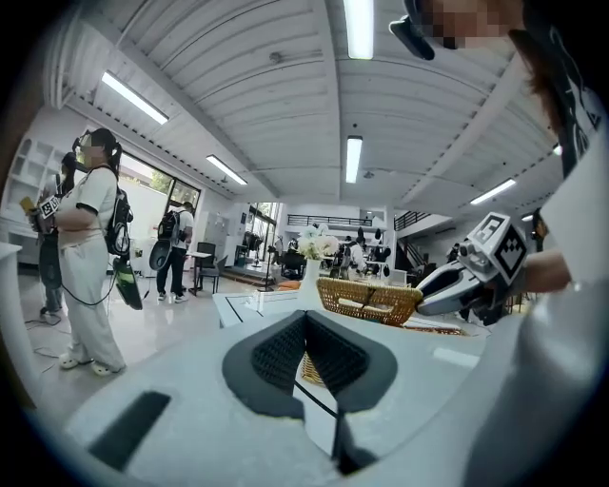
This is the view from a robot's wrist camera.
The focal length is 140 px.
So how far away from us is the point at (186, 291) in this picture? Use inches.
88.3 in

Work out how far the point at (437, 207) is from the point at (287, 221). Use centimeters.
498.4 cm

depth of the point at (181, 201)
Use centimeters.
323.1 cm

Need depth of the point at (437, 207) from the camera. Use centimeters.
340.5 cm

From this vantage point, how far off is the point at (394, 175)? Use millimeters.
2711 mm

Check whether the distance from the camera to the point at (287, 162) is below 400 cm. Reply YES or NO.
YES

